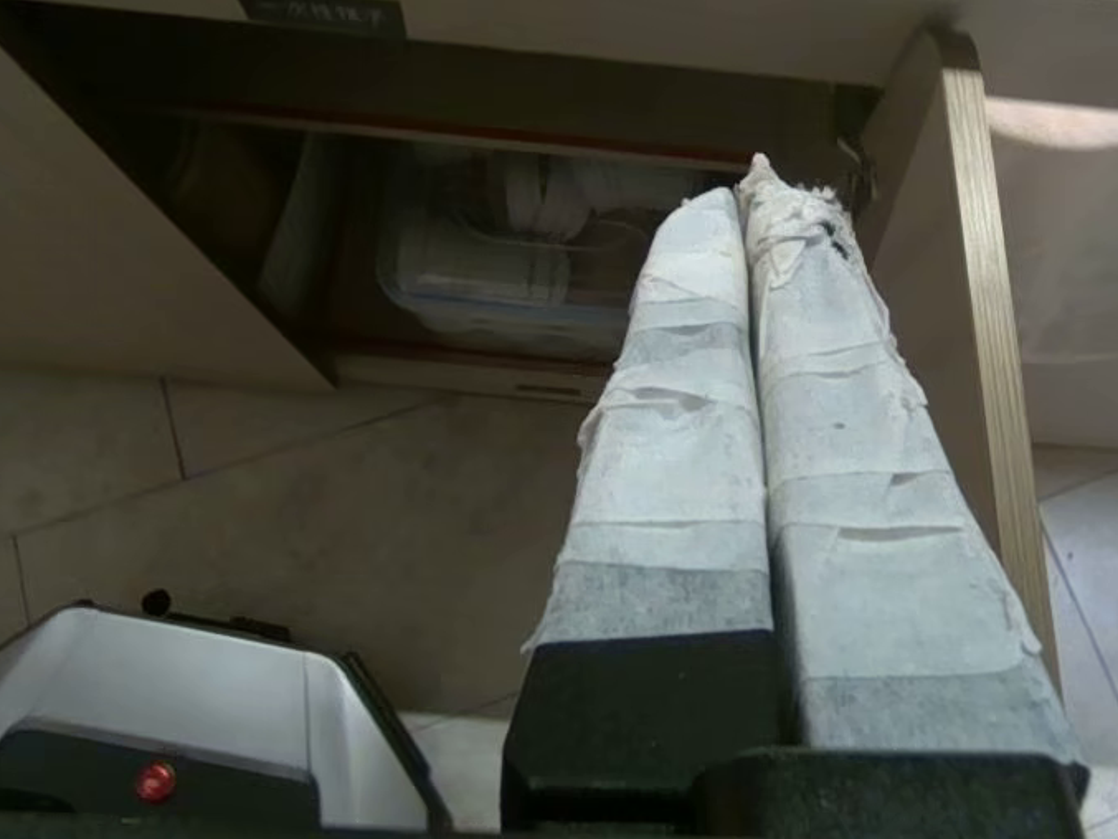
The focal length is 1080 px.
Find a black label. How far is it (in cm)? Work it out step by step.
Pixel: (326, 12)
Edge pixels: (240, 3), (404, 21)
Span in the image = sqrt((404 - 240)^2 + (21 - 3)^2) = 165 px
Physical span: about 6.9 cm
Depth = focal length * physical span / span in the image = 1080 * 6.9 / 165 = 45.2 cm
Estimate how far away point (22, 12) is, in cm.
48.5
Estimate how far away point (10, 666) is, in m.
0.913
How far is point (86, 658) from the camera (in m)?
0.921
